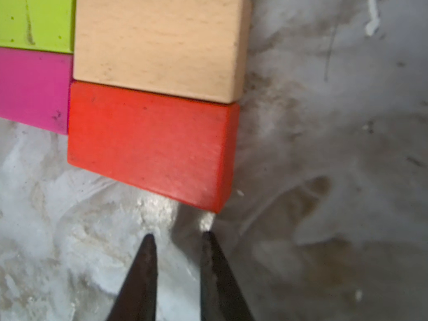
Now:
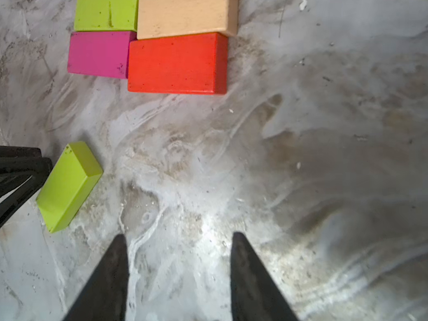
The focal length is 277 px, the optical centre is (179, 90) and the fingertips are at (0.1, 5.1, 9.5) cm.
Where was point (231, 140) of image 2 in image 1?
[240, 238]
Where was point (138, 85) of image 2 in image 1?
[84, 162]
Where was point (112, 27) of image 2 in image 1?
[35, 45]
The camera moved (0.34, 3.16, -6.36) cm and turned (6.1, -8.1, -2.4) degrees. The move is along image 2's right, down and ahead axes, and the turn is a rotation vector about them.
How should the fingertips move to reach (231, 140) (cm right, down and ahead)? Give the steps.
Same point in image 1: (240, 238)
Lens distortion: small
Without the rotation = (240, 238) rotated by (-6.1, 8.1, 2.4) degrees = (281, 290)
Parallax in y = 290 − 140 = 150 px
Pixels from centre = 290 − 90 = 200 px
Depth = (focal length × move down − pixels from centre × move ahead) ÷ parallax = (277 × 3.16 − 200 × (-6.36)) ÷ 150 = (875.32 − (-1272)) ÷ 150 = 2147.32 ÷ 150 = 14.3 cm
Right of the camera ≈ 2.7 cm
Down from the camera ≈ 2.4 cm
Offset = (right, down, depth) − fingertips = (2.7, 2.4, 14.3) − (0.1, 5.1, 9.5) = (2.6, -2.7, 4.8) cm
Between the fingers? no
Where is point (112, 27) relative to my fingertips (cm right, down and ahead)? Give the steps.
Same point in image 1: (35, 45)
Lens distortion: small
Without the rotation = (35, 45) rotated by (-6.1, 8.1, 2.4) degrees = (84, 72)
Parallax in y = 72 − 27 = 45 px
Pixels from centre = 72 − 90 = -18 px
Depth = (focal length × move down − pixels from centre × move ahead) ÷ parallax = (277 × 3.16 − (-18) × (-6.36)) ÷ 45 = (875.32 − 114.48) ÷ 45 = 760.84 ÷ 45 = 16.9 cm
Right of the camera ≈ -4.0 cm
Down from the camera ≈ -3.6 cm
Offset = (right, down, depth) − fingertips = (-4.0, -3.6, 16.9) − (0.1, 5.1, 9.5) = (-4.1, -8.7, 7.4) cm
Between the fingers? no
